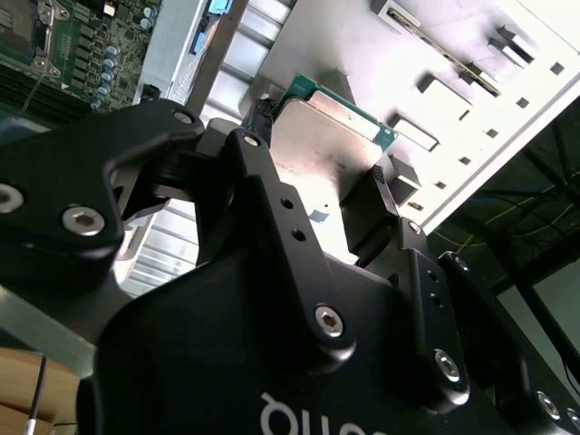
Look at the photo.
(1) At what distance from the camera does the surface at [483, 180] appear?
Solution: That's 43 cm.
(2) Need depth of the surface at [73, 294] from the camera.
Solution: That's 6 cm.
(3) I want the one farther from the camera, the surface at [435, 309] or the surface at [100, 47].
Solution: The surface at [100, 47], I'd say.
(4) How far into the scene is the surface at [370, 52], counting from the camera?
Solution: 33 cm or so.
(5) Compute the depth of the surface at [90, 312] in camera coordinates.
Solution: It's 6 cm away.
